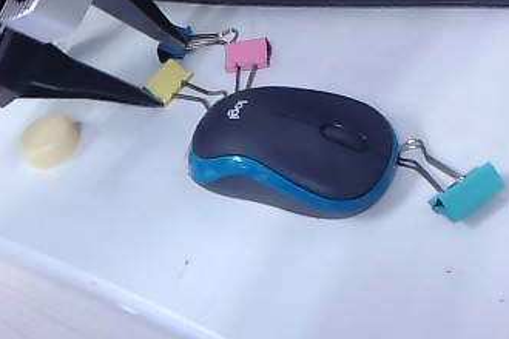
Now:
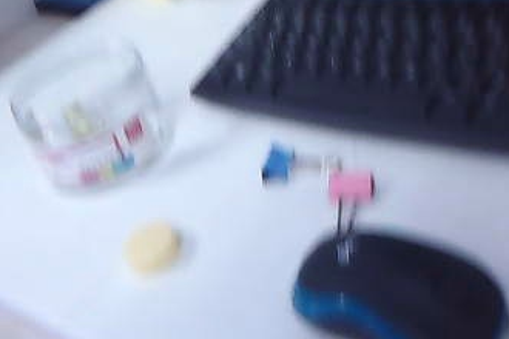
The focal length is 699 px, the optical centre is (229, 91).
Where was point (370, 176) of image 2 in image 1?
[266, 42]
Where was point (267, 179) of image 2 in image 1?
[164, 59]
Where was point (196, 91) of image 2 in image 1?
out of view
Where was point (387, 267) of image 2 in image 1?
[277, 119]
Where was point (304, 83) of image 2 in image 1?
out of view
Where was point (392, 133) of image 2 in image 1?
out of view
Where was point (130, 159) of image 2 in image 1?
hidden
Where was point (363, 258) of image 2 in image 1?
[252, 113]
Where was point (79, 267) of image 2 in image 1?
out of view
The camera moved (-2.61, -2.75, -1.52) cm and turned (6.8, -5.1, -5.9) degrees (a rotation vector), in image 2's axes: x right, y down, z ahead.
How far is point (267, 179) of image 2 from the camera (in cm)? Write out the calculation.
In image 1: (164, 59)
Lens distortion: small
Corrected for the turn = (164, 59) rotated by (-6.8, 5.1, 5.9) degrees = (226, 139)
Disparity in x = 226 - 267 = -41 px
Pixels from centre = 226 - 229 = -3 px
Depth = (focal length * move right - pixels from centre * move ahead) / disparity = (699 * (-2.61) - (-3) * (-1.52)) / (-41) = (-1824.39 - 4.56) / (-41) = -1828.95 / (-41) = 44.6 cm
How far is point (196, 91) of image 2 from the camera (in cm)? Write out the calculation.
In image 1: out of view, so can't triangulate
Depth by eye: about 53.8 cm
